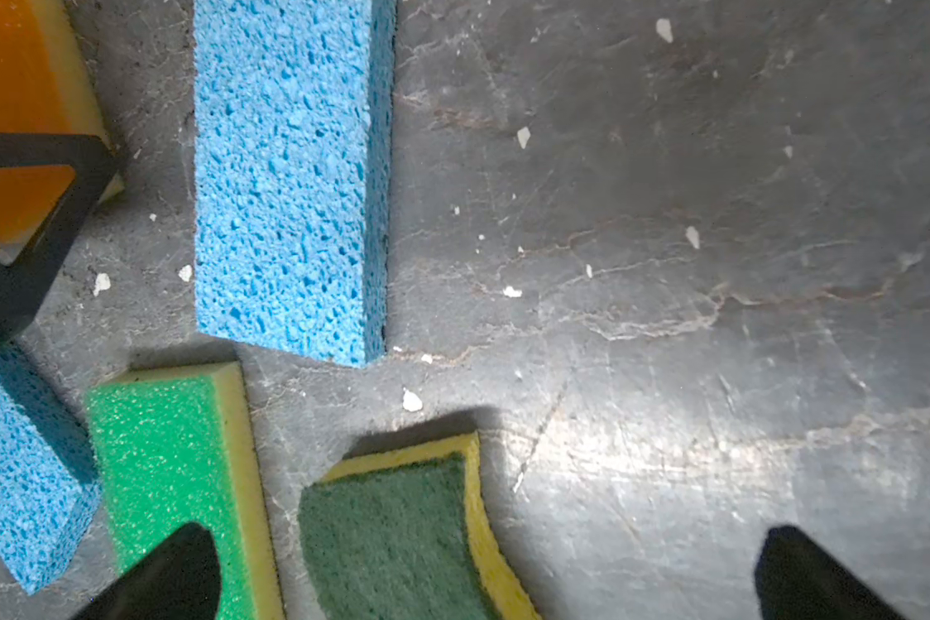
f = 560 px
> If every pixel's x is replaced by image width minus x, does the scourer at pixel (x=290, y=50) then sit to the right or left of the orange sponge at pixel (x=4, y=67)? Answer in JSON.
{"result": "left"}
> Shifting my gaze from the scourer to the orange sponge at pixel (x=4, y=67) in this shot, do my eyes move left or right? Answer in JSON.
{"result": "left"}
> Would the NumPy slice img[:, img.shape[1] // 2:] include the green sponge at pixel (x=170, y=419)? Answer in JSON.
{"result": "no"}
